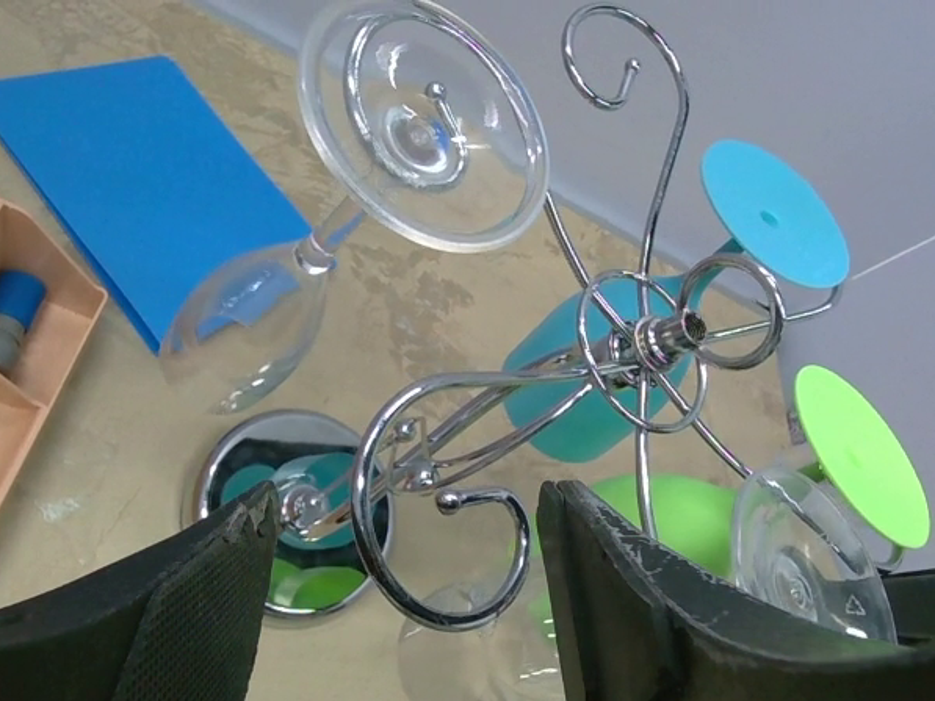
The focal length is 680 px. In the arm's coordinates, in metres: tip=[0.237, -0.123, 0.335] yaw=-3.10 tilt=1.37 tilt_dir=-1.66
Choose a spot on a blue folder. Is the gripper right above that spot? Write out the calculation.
Blue folder: pixel (165, 202)
Going straight down, the gripper lands at: (139, 648)
Gap right in the picture ≈ -0.050 m (as if seen from straight overhead; perspective puts the point's pixel right of the landing spot)
Gap up in the picture ≈ 0.303 m
Picture right, in the arm's axes = (cos(yaw), sin(yaw)) = (cos(-3.10), sin(-3.10)) = (-0.999, -0.042)
Picture up, in the arm's axes = (-sin(yaw), cos(yaw)) = (0.042, -0.999)
Move = gap right × picture right + gap up × picture up = -0.050 × (-0.999, -0.042) + 0.303 × (0.042, -0.999) = (0.063, -0.301) m
Target = tip + move = (0.237, -0.123) + (0.063, -0.301) = (0.300, -0.424) m
Distance to move = √(0.063² + (-0.301)²) = 0.308 m
Lined up (within 0.02 m)? 0.308 ≥ 0.02, so no
